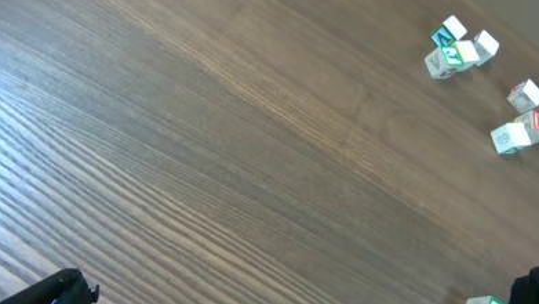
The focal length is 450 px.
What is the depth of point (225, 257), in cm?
35.6
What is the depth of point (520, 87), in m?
0.597
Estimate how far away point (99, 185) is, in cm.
33.7
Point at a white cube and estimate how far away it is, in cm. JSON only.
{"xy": [525, 94], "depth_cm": 58.6}
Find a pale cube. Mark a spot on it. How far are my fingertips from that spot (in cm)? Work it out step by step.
Where the fingertips would meet: at (303, 294), depth ≈ 9.5 cm
Pale cube: at (510, 138), depth ≈ 53.6 cm
Ahead = object depth − fingertip depth = 53.6 − 9.5 = 44.1 cm
Right of the fingertips ≈ 24.5 cm
Down from the fingertips ≈ -2.9 cm
Total distance = √(ahead² + right² + down²) = √(44.1² + 24.5² + (-2.9)²) = 50.5 cm
